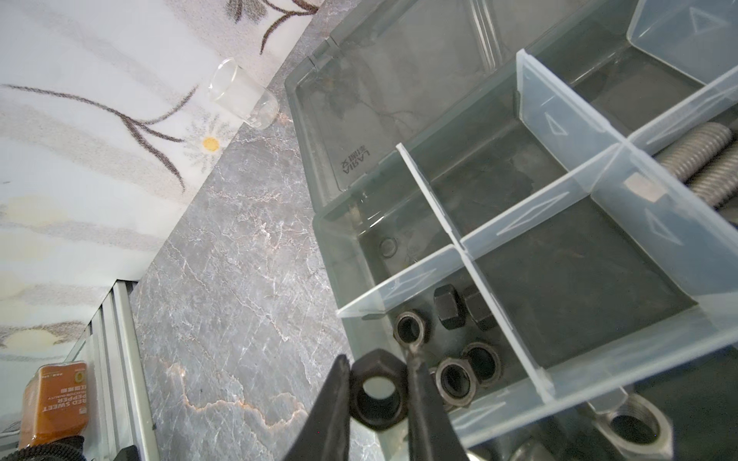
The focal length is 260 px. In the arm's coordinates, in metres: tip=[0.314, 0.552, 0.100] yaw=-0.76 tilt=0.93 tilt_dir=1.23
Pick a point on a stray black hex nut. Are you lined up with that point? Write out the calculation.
Stray black hex nut: at (449, 309)
Going straight down, the gripper lands at: (375, 369)
Gap right in the picture ≈ 0.014 m
Gap up in the picture ≈ 0.022 m
Picture right, in the arm's axes = (cos(yaw), sin(yaw)) = (cos(-0.76), sin(-0.76)) = (0.725, -0.689)
Picture up, in the arm's axes = (-sin(yaw), cos(yaw)) = (0.689, 0.725)
Move = gap right · picture right + gap up · picture up = 0.014 · (0.725, -0.689) + 0.022 · (0.689, 0.725) = (0.025, 0.006) m
Target = tip + move = (0.314, 0.552) + (0.025, 0.006) = (0.339, 0.558) m
Length of the move = √(0.025² + 0.006²) = 0.026 m
Lined up (within 0.02 m)? 0.026 ≥ 0.02, so no
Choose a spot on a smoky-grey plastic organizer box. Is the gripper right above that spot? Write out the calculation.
Smoky-grey plastic organizer box: at (526, 200)
Going straight down, the gripper lands at: (375, 369)
Gap right in the picture ≈ 0.059 m
Gap up in the picture ≈ 0.060 m
Picture right, in the arm's axes = (cos(yaw), sin(yaw)) = (cos(-0.76), sin(-0.76)) = (0.725, -0.689)
Picture up, in the arm's axes = (-sin(yaw), cos(yaw)) = (0.689, 0.725)
Move = gap right · picture right + gap up · picture up = 0.059 · (0.725, -0.689) + 0.060 · (0.689, 0.725) = (0.084, 0.003) m
Target = tip + move = (0.314, 0.552) + (0.084, 0.003) = (0.398, 0.555) m
Length of the move = √(0.084² + 0.003²) = 0.084 m
Lined up (within 0.02 m)? 0.084 ≥ 0.02, so no
